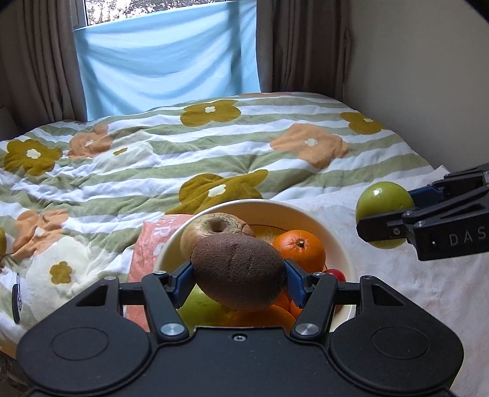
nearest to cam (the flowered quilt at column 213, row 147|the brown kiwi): The brown kiwi.
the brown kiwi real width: 6.0 cm.
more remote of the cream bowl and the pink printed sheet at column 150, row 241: The pink printed sheet.
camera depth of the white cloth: 21.1 cm.
